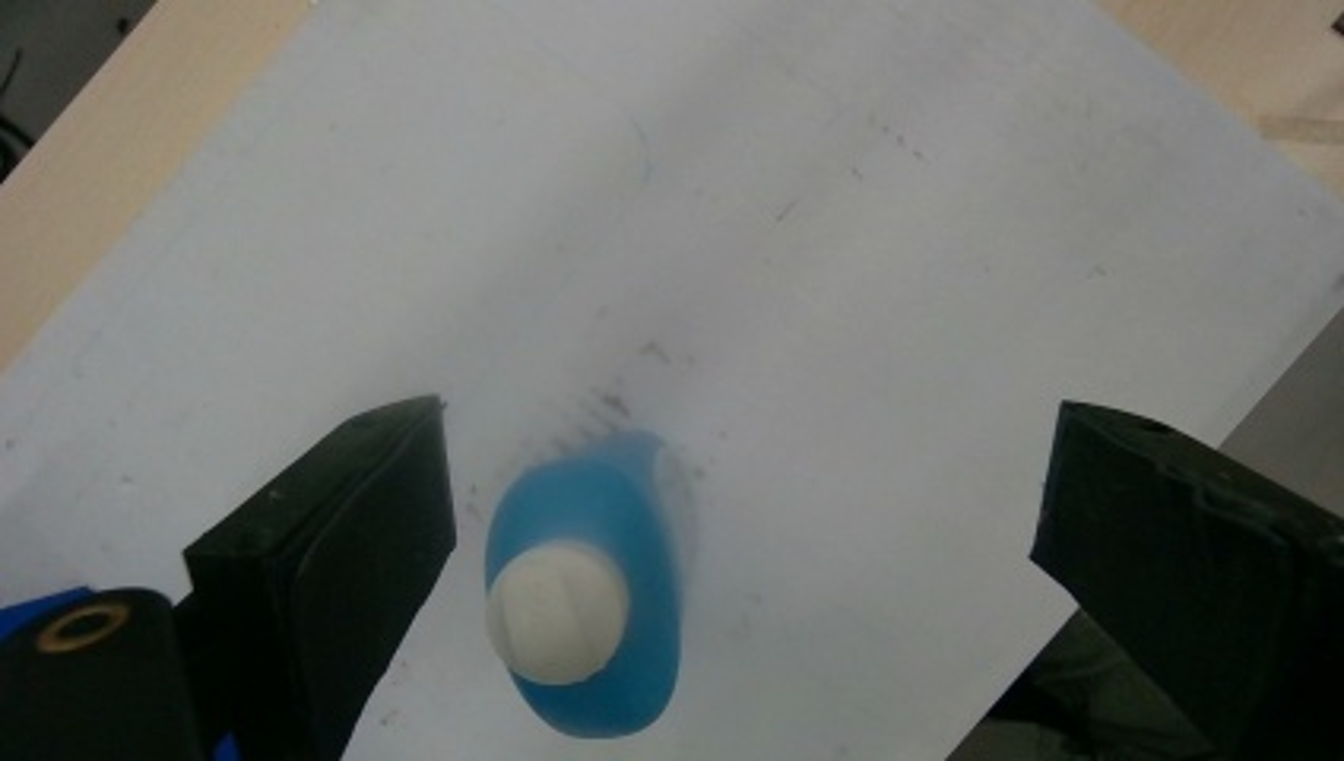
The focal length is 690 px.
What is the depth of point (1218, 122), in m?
0.339
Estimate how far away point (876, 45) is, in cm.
34.8
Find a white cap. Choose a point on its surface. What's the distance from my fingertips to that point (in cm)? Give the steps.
Where the fingertips would meet: at (735, 420), depth ~ 11.2 cm
White cap: at (556, 613), depth ~ 15.6 cm
Ahead = object depth - fingertip depth = 15.6 - 11.2 = 4.4 cm
Right of the fingertips ~ -3.6 cm
Down from the fingertips ~ 4.6 cm
Straight-line distance = sqrt(ahead**2 + right**2 + down**2) = sqrt(4.4**2 + (-3.6)**2 + 4.6**2) = 7.3 cm
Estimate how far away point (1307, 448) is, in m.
0.332
